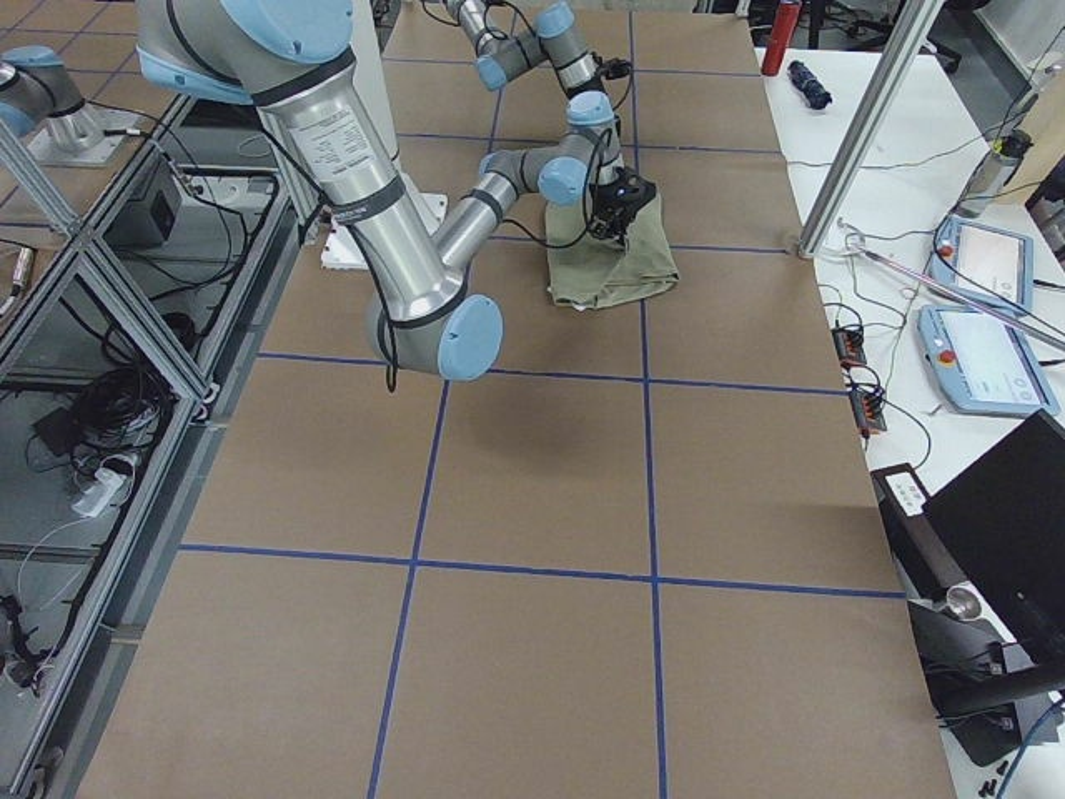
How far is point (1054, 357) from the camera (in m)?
1.40
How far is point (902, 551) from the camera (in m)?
1.11
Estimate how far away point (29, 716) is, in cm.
152.4
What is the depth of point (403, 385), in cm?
122.6
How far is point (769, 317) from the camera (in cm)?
133.7
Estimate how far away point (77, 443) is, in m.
1.96
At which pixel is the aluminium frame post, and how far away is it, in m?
(909, 27), 1.020 m
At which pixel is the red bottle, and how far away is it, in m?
(781, 35), 2.002 m
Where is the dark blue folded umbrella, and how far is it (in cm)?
(816, 94), 196.6 cm
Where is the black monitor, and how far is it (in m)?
(1002, 520), 0.866 m
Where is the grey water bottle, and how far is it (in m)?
(990, 175), 1.579 m
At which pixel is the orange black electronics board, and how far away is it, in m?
(849, 340), 1.372 m
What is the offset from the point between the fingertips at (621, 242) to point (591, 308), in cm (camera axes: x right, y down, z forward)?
-6.0, 13.6, 4.1
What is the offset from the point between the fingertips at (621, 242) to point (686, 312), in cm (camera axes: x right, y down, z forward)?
14.8, 14.3, 4.1
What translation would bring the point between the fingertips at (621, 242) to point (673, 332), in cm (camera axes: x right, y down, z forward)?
11.1, 19.0, 0.5
